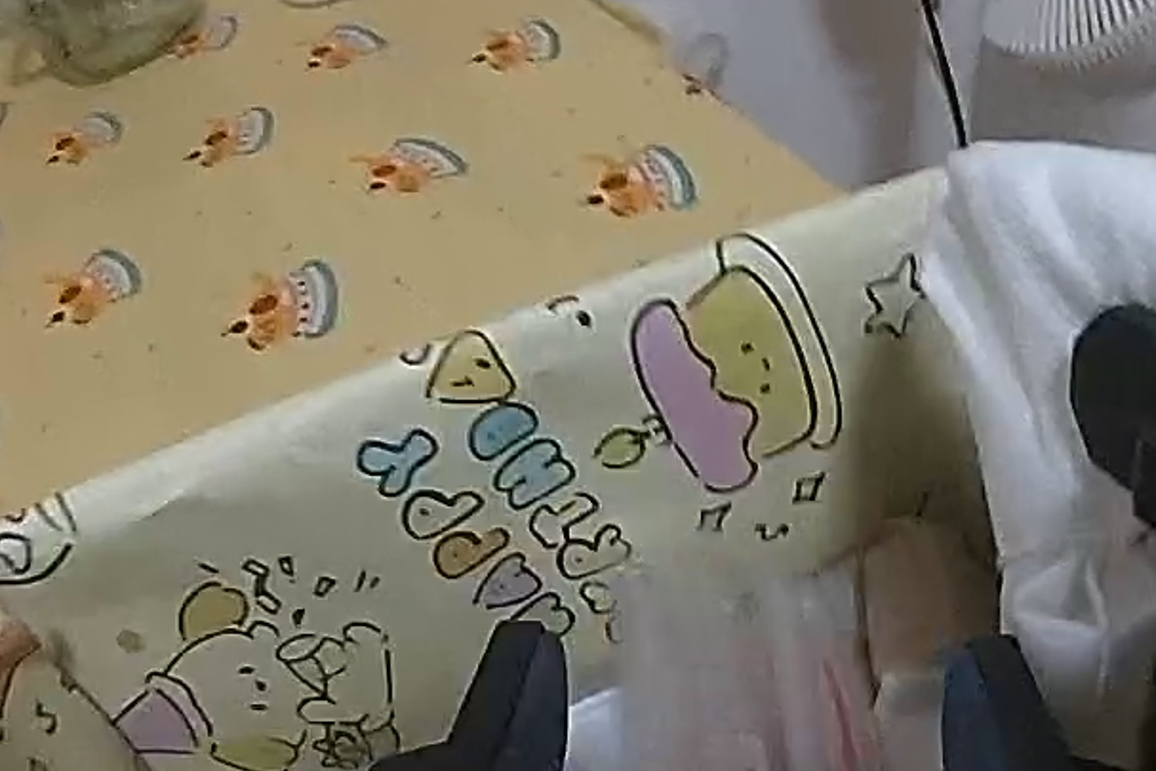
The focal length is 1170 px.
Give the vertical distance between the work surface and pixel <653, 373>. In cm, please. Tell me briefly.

Its height is 8 centimetres.

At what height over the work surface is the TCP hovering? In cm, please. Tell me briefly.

The drop is 9 centimetres.

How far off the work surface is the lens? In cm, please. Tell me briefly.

The camera is at 21 centimetres.

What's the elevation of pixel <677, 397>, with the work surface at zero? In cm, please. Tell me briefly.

It's 8 centimetres up.

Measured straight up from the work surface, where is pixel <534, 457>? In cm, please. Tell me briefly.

Its height is 8 centimetres.

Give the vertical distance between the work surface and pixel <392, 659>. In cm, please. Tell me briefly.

Its height is 5 centimetres.

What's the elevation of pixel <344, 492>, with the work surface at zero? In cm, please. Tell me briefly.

Its height is 9 centimetres.

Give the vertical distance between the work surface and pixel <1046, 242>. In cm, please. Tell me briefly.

It's 13 centimetres up.

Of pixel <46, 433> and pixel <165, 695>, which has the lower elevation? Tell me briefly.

Pixel <46, 433> is lower.

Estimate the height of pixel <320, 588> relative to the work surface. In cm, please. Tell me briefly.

It's 7 centimetres up.

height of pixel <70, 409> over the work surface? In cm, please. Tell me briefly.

It's 0 centimetres up.

